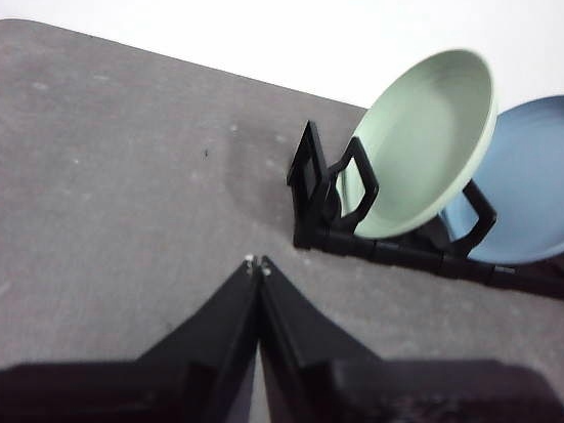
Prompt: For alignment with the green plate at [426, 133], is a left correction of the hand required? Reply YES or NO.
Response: NO

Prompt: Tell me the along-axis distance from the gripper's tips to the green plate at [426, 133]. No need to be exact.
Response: ~13 inches

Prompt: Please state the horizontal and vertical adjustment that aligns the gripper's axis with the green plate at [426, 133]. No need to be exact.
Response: right: 7 inches; down: 2 inches

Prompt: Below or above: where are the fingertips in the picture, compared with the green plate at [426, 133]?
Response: below

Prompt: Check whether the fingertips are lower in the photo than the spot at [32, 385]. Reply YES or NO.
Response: NO

